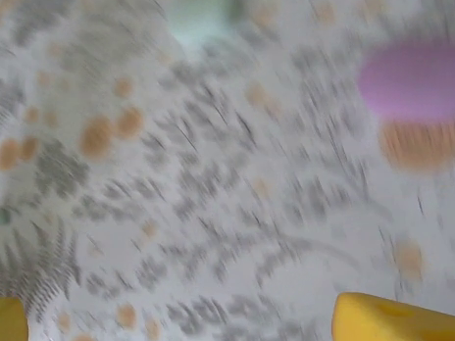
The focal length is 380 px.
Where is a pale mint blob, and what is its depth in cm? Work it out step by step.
Location: (202, 10)
Opposite edges: (170, 32), (235, 0)
Size in the image = √((235 - 170)² + (32 - 0)²) = 72 px
True size ≈ 5.5 cm
Distance = focal length · true size / size in the image = 380 · 5.5 / 72 = 29.0 cm
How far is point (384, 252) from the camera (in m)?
0.208
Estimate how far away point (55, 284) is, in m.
0.354
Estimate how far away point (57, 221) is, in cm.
37.0
